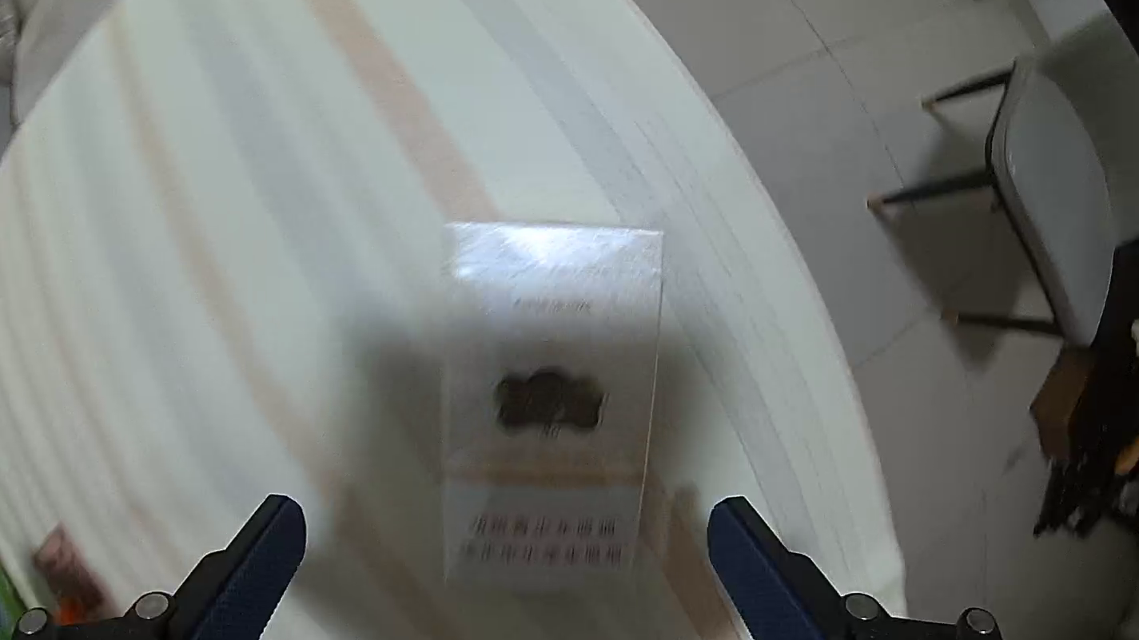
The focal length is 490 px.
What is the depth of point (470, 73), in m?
0.120
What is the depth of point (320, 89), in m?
0.124
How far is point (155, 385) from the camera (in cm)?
14.3
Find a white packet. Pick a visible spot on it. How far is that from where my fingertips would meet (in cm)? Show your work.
Where the fingertips would meet: at (509, 495), depth ≈ 12.9 cm
White packet: at (553, 409), depth ≈ 12.8 cm
Ahead = object depth − fingertip depth = 12.8 − 12.9 = -0.1 cm
Right of the fingertips ≈ 1.2 cm
Down from the fingertips ≈ -2.4 cm
Total distance = √(ahead² + right² + down²) = √((-0.1)² + 1.2² + (-2.4)²) = 2.7 cm
